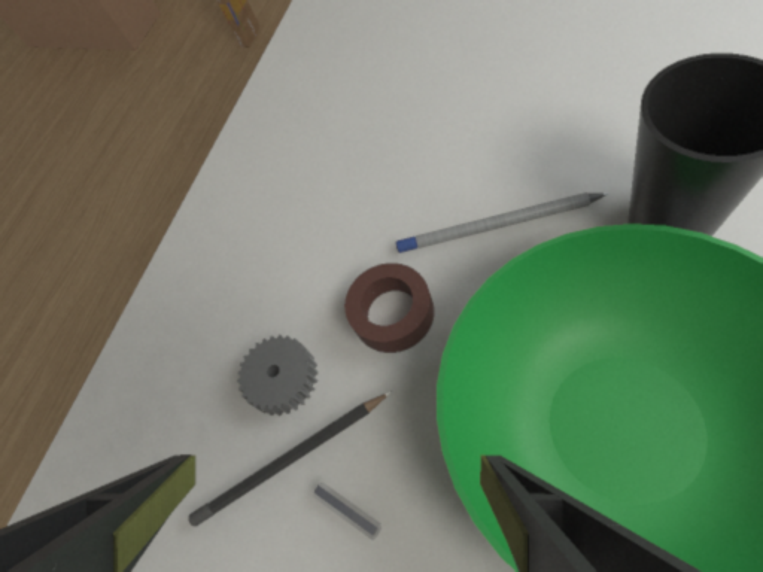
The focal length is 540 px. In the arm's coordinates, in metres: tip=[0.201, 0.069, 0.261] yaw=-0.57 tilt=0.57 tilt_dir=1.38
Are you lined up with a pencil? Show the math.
Pencil: at (283, 461)
Where the gripper would land: (438, 524)
Offset right in the picture ≈ -0.085 m
Offset up in the picture ≈ 0.033 m
Picture right, in the arm's axes = (cos(yaw), sin(yaw)) = (cos(-0.57), sin(-0.57)) = (0.842, -0.540)
Picture up, in the arm's axes = (-sin(yaw), cos(yaw)) = (0.540, 0.842)
Move = offset right * picture right + offset up * picture up = -0.085 * (0.842, -0.540) + 0.033 * (0.540, 0.842) = (-0.054, 0.074) m
New position = tip + move = (0.201, 0.069) + (-0.054, 0.074) = (0.147, 0.143) m
Distance to move = sqrt((-0.054)^2 + 0.074^2) = 0.092 m
Lined up (within 0.02 m)? 0.092 >= 0.02, so no
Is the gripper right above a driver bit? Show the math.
Driver bit: at (347, 511)
Where the gripper would land: (438, 524)
Offset right in the picture ≈ -0.046 m
Offset up in the picture ≈ 0.006 m
Picture right, in the arm's axes = (cos(yaw), sin(yaw)) = (cos(-0.57), sin(-0.57)) = (0.842, -0.540)
Picture up, in the arm's axes = (-sin(yaw), cos(yaw)) = (0.540, 0.842)
Move = offset right * picture right + offset up * picture up = -0.046 * (0.842, -0.540) + 0.006 * (0.540, 0.842) = (-0.035, 0.030) m
New position = tip + move = (0.201, 0.069) + (-0.035, 0.030) = (0.166, 0.099) m
Distance to move = sqrt((-0.035)^2 + 0.030^2) = 0.046 m
Lined up (within 0.02 m)? 0.046 >= 0.02, so no
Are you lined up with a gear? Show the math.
Gear: at (277, 376)
Where the gripper would land: (438, 524)
Offset right in the picture ≈ -0.090 m
Offset up in the picture ≈ 0.081 m
Picture right, in the arm's axes = (cos(yaw), sin(yaw)) = (cos(-0.57), sin(-0.57)) = (0.842, -0.540)
Picture up, in the arm's axes = (-sin(yaw), cos(yaw)) = (0.540, 0.842)
Move = offset right * picture right + offset up * picture up = -0.090 * (0.842, -0.540) + 0.081 * (0.540, 0.842) = (-0.032, 0.117) m
New position = tip + move = (0.201, 0.069) + (-0.032, 0.117) = (0.169, 0.186) m
Distance to move = sqrt((-0.032)^2 + 0.117^2) = 0.121 m
Lined up (within 0.02 m)? 0.121 >= 0.02, so no
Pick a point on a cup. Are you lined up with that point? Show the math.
Cup: at (705, 122)
Where the gripper would land: (438, 524)
Offset right in the picture ≈ 0.157 m
Offset up in the picture ≈ 0.187 m
Picture right, in the arm's axes = (cos(yaw), sin(yaw)) = (cos(-0.57), sin(-0.57)) = (0.842, -0.540)
Picture up, in the arm's axes = (-sin(yaw), cos(yaw)) = (0.540, 0.842)
Move = offset right * picture right + offset up * picture up = 0.157 * (0.842, -0.540) + 0.187 * (0.540, 0.842) = (0.233, 0.073) m
New position = tip + move = (0.201, 0.069) + (0.233, 0.073) = (0.434, 0.142) m
Distance to move = sqrt(0.233^2 + 0.073^2) = 0.244 m
Lined up (within 0.02 m)? 0.244 >= 0.02, so no
